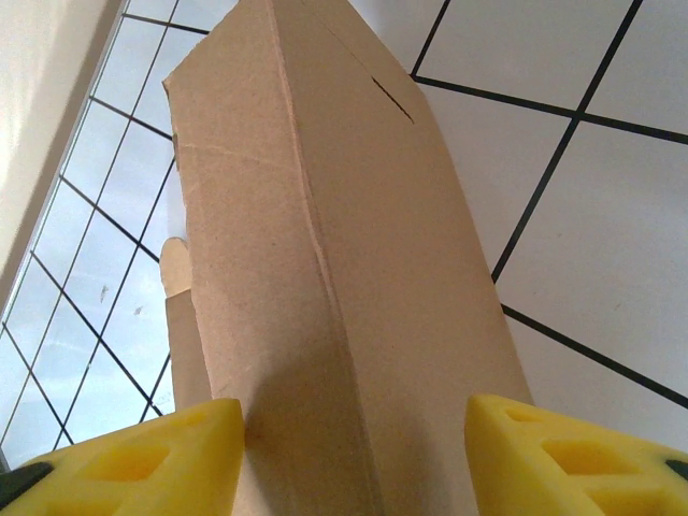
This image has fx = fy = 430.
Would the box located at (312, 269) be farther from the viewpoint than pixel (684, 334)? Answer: no
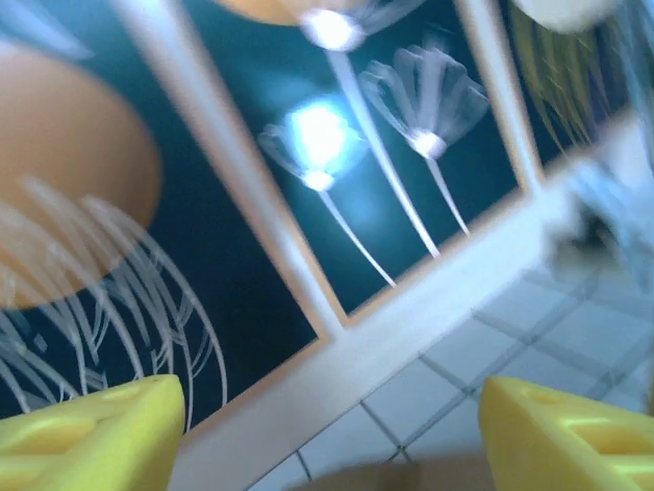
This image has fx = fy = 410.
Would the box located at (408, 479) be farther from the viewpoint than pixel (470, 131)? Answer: no
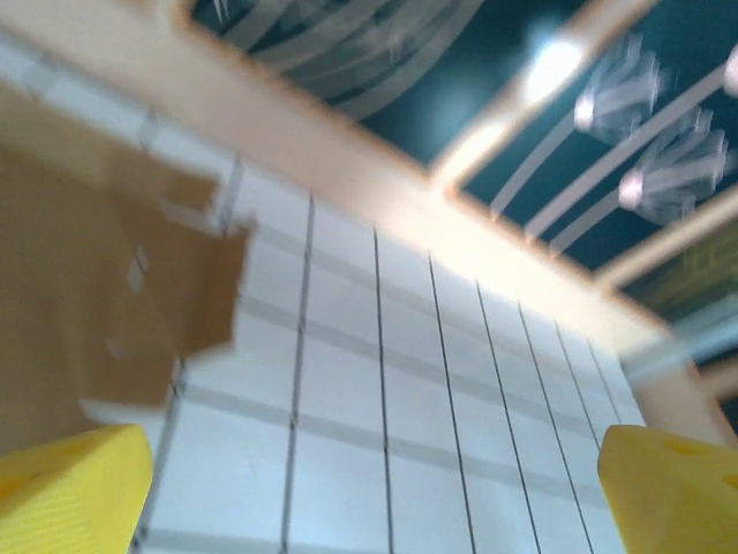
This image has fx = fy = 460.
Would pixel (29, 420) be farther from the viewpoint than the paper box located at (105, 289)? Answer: no
